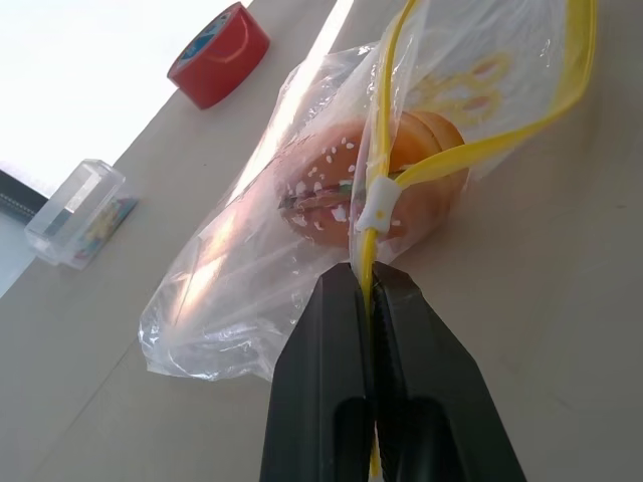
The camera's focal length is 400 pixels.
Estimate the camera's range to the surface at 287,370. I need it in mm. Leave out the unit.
66
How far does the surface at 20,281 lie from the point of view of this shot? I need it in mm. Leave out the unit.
531
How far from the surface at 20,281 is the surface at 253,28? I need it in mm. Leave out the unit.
447
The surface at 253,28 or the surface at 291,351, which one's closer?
surface at 291,351
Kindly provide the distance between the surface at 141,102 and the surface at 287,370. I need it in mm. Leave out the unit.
822
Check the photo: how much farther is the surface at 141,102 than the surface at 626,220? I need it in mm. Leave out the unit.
632
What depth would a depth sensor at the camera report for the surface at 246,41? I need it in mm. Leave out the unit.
415
